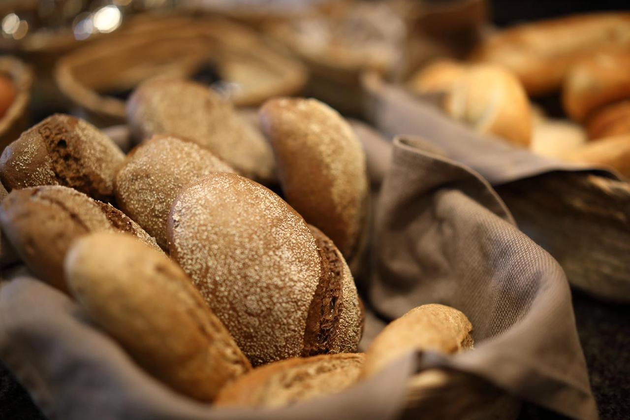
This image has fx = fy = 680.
**Question:** Find the distance between the dark rye bread roll at (265,271) and the camera. Roughly is fine. Don't use digits.
**Answer:** Two hundred eighty-one millimetres.

